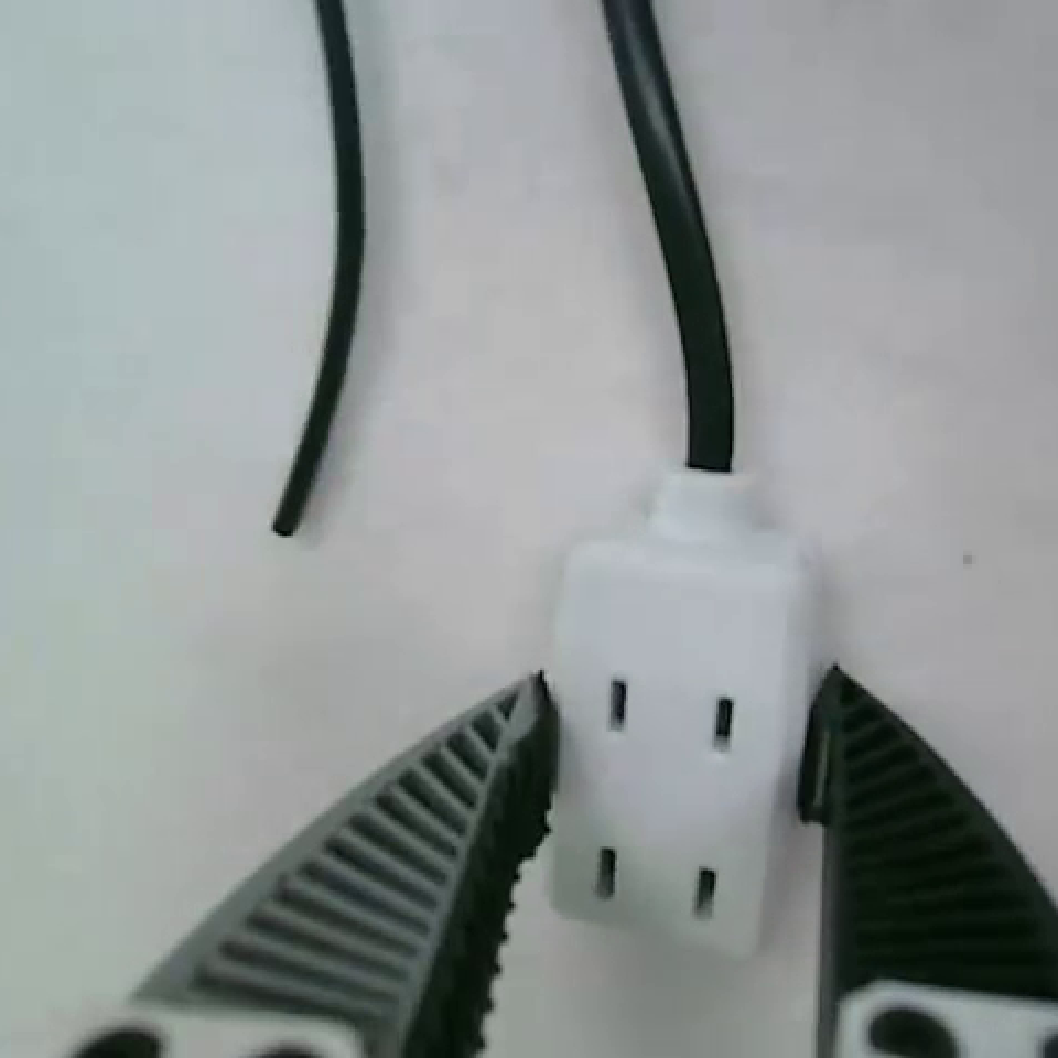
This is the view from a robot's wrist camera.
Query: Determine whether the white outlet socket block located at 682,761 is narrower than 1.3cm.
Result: no
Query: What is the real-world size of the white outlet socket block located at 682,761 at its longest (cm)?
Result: 5.2
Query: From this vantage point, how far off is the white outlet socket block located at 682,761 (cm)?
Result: 11.0
